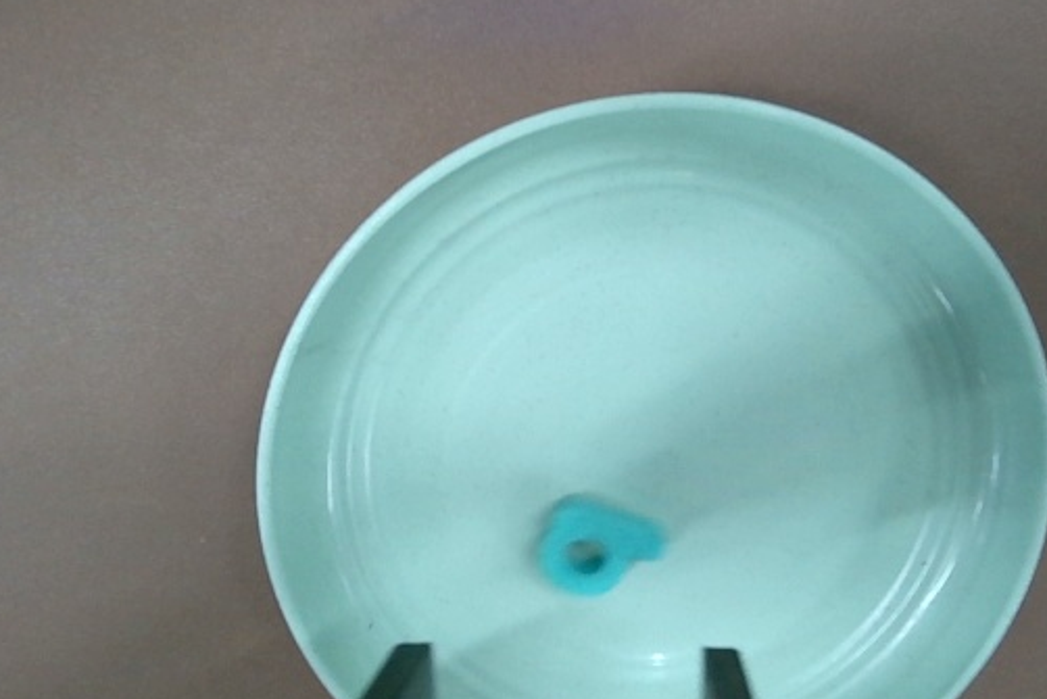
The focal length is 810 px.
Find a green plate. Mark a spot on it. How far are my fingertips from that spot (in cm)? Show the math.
Where the fingertips would meet: at (571, 689), depth ≈ 16.4 cm
Green plate: at (912, 309), depth ≈ 20.5 cm
Forward = object depth - fingertip depth = 20.5 - 16.4 = 4.1 cm
Right of the fingertips ≈ 8.4 cm
Down from the fingertips ≈ -8.2 cm
Straight-line distance = sqrt(forward^2 + right^2 + down^2) = sqrt(4.1^2 + 8.4^2 + (-8.2)^2) = 12.4 cm
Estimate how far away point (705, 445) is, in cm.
22.0
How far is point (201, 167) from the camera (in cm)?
19.5
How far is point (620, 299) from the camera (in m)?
0.207
